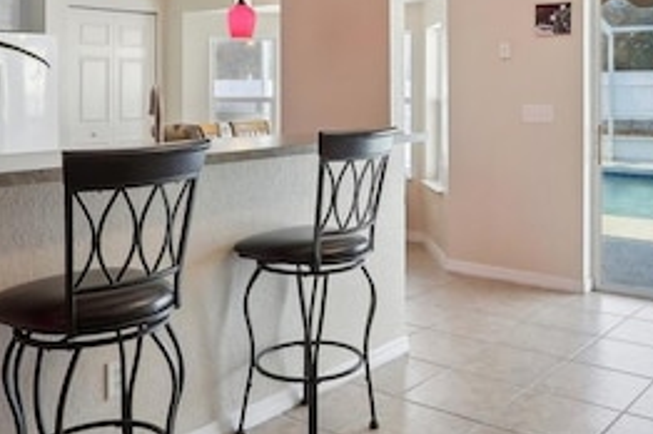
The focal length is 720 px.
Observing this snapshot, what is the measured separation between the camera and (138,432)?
8.84 ft

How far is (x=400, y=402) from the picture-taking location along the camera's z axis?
3.14 meters

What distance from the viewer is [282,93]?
3.84m

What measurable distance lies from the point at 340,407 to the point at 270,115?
4.70m

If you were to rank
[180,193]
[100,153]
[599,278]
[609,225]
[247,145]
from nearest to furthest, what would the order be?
[100,153]
[180,193]
[247,145]
[599,278]
[609,225]

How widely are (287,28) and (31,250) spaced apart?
1.89 m

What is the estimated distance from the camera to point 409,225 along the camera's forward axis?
6292 mm

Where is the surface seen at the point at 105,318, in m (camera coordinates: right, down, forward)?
(-0.54, 0.24, 1.98)

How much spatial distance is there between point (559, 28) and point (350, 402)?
265cm

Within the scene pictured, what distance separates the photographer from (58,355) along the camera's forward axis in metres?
2.41

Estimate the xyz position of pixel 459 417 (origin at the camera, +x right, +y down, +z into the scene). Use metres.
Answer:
(0.54, 0.77, 2.97)

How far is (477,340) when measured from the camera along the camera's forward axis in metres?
3.81

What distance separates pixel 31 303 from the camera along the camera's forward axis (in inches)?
79.8

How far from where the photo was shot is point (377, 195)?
9.73ft

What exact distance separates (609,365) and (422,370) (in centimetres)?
87

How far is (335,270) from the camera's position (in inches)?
107

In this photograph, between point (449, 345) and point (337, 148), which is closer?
point (337, 148)

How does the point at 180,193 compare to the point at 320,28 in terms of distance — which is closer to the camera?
the point at 180,193

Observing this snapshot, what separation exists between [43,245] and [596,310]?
308cm

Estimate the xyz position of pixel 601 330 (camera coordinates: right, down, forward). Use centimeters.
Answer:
(148, 59, 386)

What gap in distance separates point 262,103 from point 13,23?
237 centimetres

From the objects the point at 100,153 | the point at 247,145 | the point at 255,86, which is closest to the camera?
the point at 100,153

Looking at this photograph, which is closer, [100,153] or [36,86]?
[100,153]
